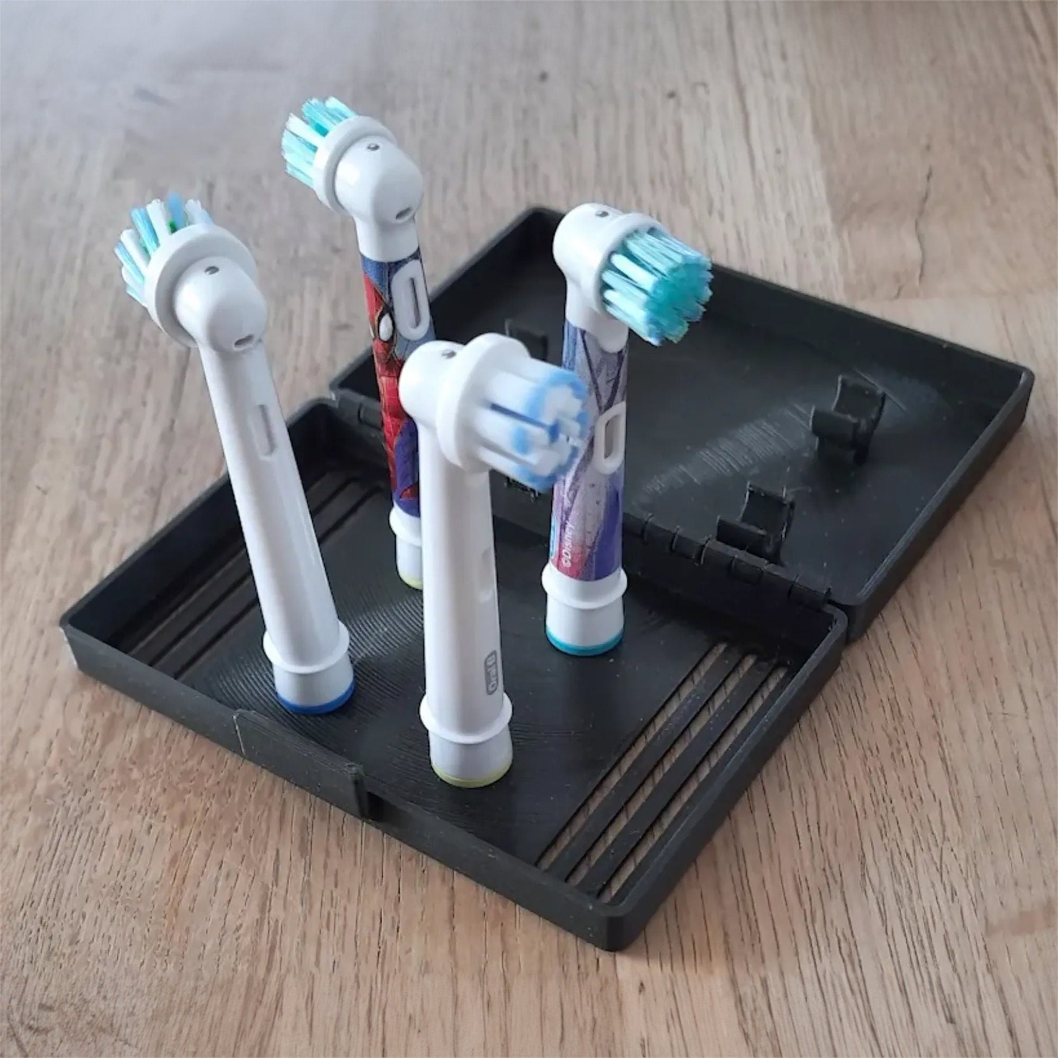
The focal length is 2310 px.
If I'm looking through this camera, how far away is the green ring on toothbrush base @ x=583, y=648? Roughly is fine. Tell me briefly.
I'd estimate 36 cm.

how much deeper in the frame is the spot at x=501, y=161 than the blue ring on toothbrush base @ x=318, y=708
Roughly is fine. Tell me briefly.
Approximately 12 cm.

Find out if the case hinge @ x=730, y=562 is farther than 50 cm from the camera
nope

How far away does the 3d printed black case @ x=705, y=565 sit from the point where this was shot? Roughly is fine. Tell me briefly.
It's about 37 cm away.

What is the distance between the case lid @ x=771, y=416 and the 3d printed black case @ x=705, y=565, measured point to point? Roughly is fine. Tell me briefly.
Around 5 cm.

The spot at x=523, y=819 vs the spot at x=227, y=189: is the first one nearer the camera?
yep

